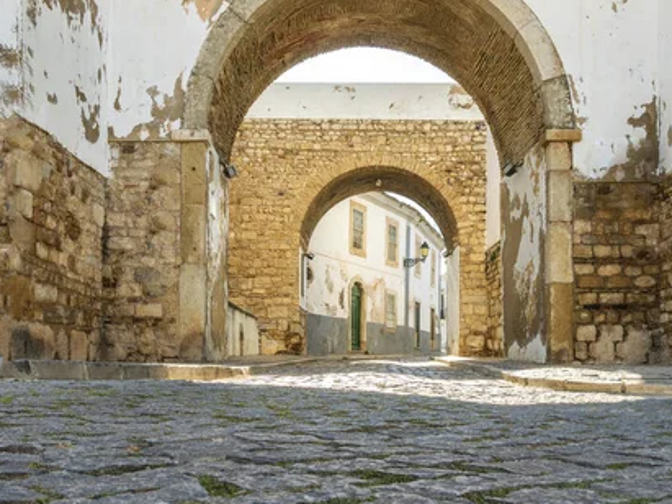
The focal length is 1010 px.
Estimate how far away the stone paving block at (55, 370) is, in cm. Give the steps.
Edges: (30, 370), (86, 370)
Actual size ≈ 34.8 cm
Size in pixels = 86 − 30 = 56 px
Distance = focal length × actual size / size in pixels = 1010 × 34.8 / 56 = 627.6 cm
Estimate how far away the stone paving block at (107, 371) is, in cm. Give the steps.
Edges: (86, 371), (124, 371)
Actual size ≈ 24.7 cm
Size in pixels = 124 − 86 = 38 px
Distance = focal length × actual size / size in pixels = 1010 × 24.7 / 38 = 656.5 cm
